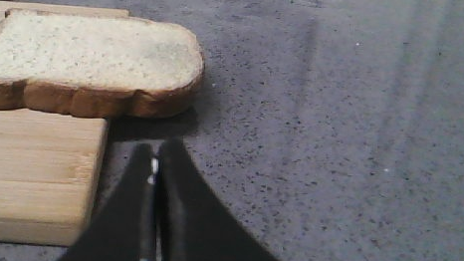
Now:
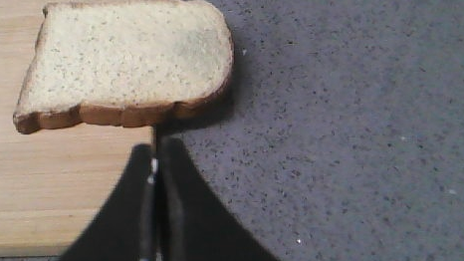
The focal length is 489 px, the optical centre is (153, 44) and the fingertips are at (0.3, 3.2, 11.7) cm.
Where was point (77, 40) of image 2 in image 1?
[36, 35]
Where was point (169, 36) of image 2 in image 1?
[137, 43]
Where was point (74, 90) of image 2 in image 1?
[23, 69]
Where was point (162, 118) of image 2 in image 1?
[118, 108]
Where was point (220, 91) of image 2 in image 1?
[187, 88]
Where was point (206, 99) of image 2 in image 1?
[171, 92]
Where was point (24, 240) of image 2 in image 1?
out of view
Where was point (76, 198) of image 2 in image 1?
out of view
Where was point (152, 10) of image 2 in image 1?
[122, 25]
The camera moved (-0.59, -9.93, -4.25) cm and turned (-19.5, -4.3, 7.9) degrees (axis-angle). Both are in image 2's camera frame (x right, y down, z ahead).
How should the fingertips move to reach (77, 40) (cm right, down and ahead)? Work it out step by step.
Match in image 1: (36, 35)
Lens distortion: small
With the camera's turn undone = (36, 35) rotated by (19.5, 4.3, -7.9) degrees = (56, -122)
Disparity in y = -122 - 40 = -162 px
Pixels from centre = -122 - 44 = -166 px
Depth = (focal length * move down - pixels from centre * move ahead) / disparity = (489 * (-9.93) - (-166) * (-4.25)) / (-162) = (-4855.77 - 705.5) / (-162) = -5561.27 / (-162) = 34.3 cm
Right of the camera = (x - centre x) * depth / focal length = (77 - 153) * 34.3 / 489 = -5.3 cm
Down from the camera = (y - centre y) * depth / focal length = (40 - 44) * 34.3 / 489 = -0.3 cm
From the fingertips = (right, down, depth) - fingertips = (-5.3, -0.3, 34.3) - (0.3, 3.2, 11.7) = (-5.6, -3.5, 22.6) cm
Between the fingers? no
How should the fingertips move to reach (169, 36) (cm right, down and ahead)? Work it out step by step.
Match in image 1: (137, 43)
Lens distortion: small
With the camera's turn undone = (137, 43) rotated by (19.5, 4.3, -7.9) degrees = (162, -130)
Disparity in y = -130 - 36 = -166 px
Pixels from centre = -130 - 44 = -174 px
Depth = (focal length * move down - pixels from centre * move ahead) / disparity = (489 * (-9.93) - (-174) * (-4.25)) / (-166) = (-4855.77 - 739.5) / (-166) = -5595.27 / (-166) = 33.7 cm
Right of the camera = (x - centre x) * depth / focal length = (169 - 153) * 33.7 / 489 = 1.1 cm
Down from the camera = (y - centre y) * depth / focal length = (36 - 44) * 33.7 / 489 = -0.6 cm
From the fingertips = (right, down, depth) - fingertips = (1.1, -0.6, 33.7) - (0.3, 3.2, 11.7) = (0.8, -3.8, 22.0) cm
Between the fingers? no
